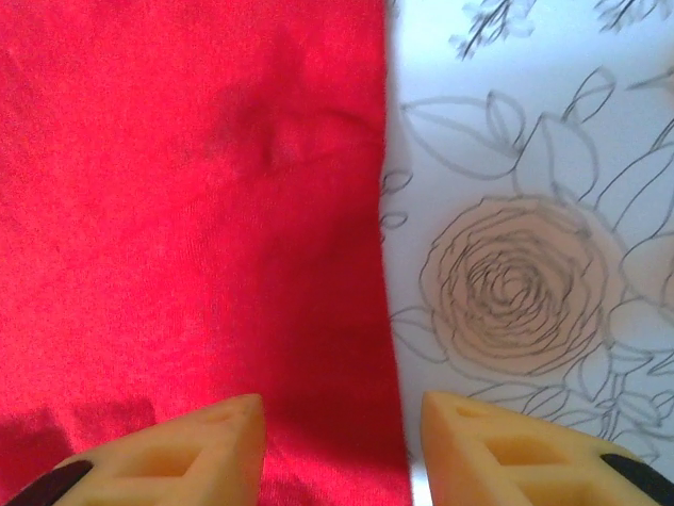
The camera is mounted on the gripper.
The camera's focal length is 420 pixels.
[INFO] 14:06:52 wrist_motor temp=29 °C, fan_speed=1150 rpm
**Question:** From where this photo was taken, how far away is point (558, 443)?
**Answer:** 6.6cm

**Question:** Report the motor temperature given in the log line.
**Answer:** The motor temperature is 29 °C.

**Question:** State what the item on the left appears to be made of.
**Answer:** It appears to be made of soft woven or knitted fabric.

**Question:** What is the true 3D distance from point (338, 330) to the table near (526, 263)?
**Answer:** 4.3cm

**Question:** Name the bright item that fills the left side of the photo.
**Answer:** A piece of red cloth

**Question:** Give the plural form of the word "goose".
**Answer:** Geese

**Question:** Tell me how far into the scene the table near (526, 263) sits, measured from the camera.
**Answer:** 8.6cm

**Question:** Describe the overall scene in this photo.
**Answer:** A bright red cloth covers the left part of the view, lying next to a white surface printed with outlined leaves and a peach-colored flower. Two yellow gripper fingers reach in from the bottom edge.

